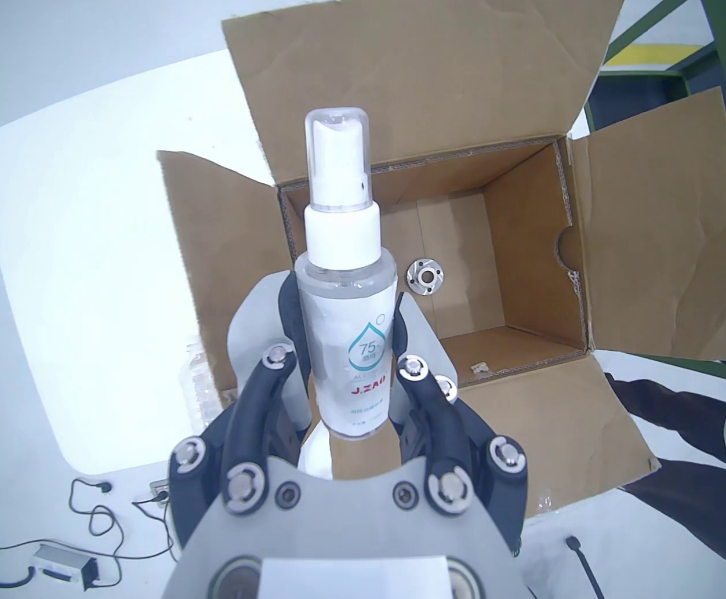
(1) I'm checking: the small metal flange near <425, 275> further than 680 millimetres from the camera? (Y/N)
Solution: N.
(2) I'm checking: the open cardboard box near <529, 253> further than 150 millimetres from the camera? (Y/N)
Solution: Y.
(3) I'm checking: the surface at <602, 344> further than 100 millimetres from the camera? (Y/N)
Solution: Y.
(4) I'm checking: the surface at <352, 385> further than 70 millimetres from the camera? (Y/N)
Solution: Y.
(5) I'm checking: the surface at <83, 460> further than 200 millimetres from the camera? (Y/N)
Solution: Y.
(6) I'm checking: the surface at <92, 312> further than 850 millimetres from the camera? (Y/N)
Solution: N.
